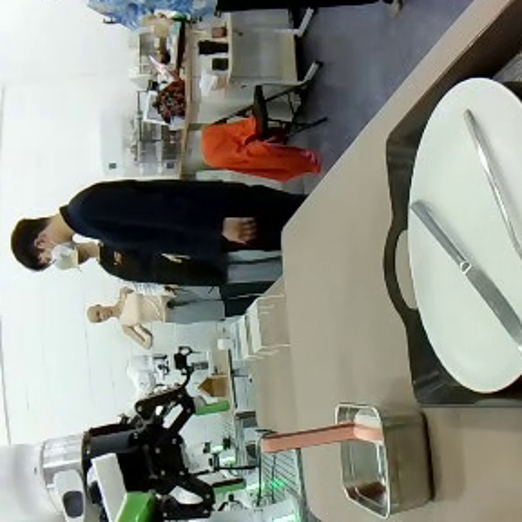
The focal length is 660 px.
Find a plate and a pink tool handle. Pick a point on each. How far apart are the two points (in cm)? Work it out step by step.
Plate: at (470, 339), depth ~ 56.4 cm
Pink tool handle: at (341, 432), depth ~ 75.0 cm
Difference in the image plane ~ 16.0 cm
Depth difference = 75.0 - 56.4 = 18.6 cm
Distance = sqrt(difference in the image plane**2 + depth difference**2) = sqrt(16.0**2 + 18.6**2) = 24.5 cm
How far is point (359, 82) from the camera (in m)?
3.316
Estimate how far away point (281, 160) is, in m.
4.116
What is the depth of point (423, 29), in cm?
255.3
